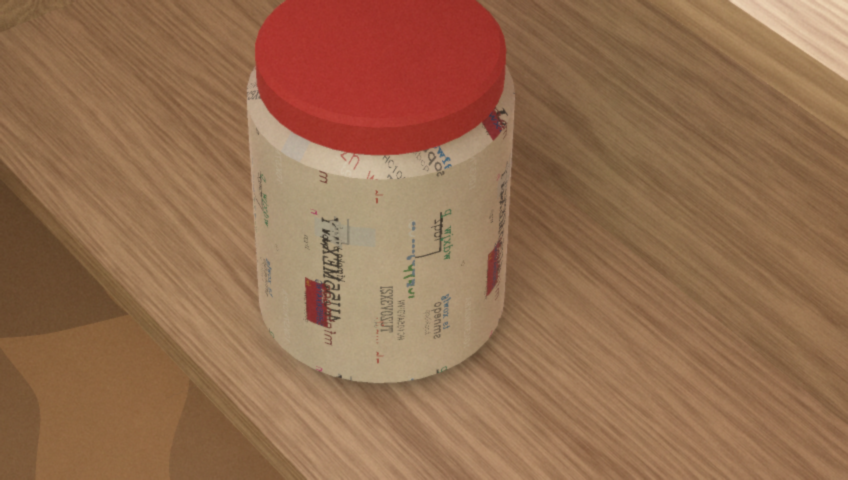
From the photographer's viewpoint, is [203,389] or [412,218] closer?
[412,218]

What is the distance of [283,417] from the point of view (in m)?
0.689

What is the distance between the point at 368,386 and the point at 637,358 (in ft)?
0.310

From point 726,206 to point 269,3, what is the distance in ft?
0.832

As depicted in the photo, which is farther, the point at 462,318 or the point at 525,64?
the point at 525,64

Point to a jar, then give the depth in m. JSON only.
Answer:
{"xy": [381, 182], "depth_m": 0.632}

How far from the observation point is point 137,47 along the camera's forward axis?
83.8 centimetres

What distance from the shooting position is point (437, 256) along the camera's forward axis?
65.9 cm

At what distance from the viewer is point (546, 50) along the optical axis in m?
0.741

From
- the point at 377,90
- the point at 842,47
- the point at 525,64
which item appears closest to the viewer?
the point at 842,47

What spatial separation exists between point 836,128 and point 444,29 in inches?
11.26

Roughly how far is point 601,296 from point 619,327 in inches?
0.65

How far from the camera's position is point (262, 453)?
69.2 centimetres

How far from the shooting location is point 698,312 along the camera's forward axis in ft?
2.389

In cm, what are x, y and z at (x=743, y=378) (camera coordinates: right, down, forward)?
(11.0, 4.8, 70.5)

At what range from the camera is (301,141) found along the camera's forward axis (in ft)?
2.090

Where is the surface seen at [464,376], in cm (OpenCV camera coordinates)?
(1.4, 4.7, 70.4)

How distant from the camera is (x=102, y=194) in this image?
77.1cm
